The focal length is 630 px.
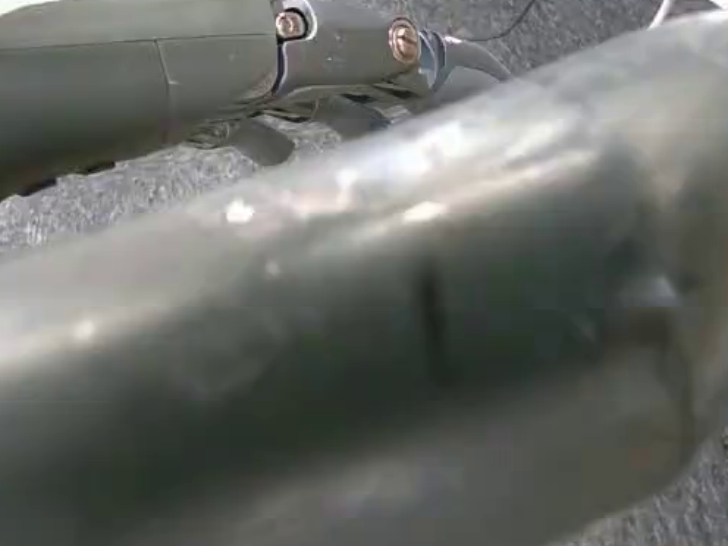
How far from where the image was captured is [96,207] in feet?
2.729

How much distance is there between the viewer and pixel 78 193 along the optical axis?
33.20 inches

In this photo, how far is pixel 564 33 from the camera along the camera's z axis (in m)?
0.887

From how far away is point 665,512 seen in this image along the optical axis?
559 millimetres

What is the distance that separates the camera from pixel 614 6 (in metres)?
0.901

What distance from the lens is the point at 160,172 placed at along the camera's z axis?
84.8 cm

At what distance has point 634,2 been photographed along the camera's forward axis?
35.34 inches
